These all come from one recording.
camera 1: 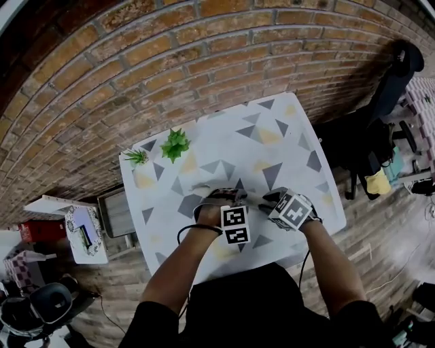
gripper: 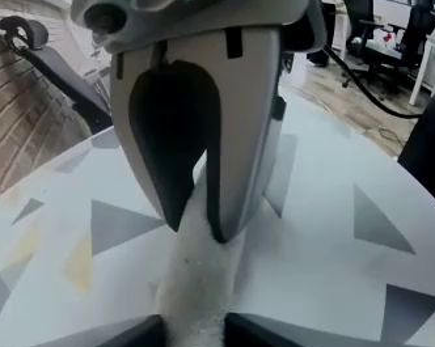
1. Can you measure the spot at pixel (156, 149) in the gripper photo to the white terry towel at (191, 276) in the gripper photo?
0.075 meters
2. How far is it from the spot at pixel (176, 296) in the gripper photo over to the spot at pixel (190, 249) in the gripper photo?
0.027 meters
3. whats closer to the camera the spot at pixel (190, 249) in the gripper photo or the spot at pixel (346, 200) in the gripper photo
The spot at pixel (190, 249) in the gripper photo
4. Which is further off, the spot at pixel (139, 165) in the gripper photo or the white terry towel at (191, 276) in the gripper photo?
The spot at pixel (139, 165) in the gripper photo
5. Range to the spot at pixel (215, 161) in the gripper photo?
0.089 meters
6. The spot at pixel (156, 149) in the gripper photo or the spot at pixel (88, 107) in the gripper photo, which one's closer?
The spot at pixel (156, 149) in the gripper photo
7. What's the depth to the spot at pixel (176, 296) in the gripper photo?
0.088 meters
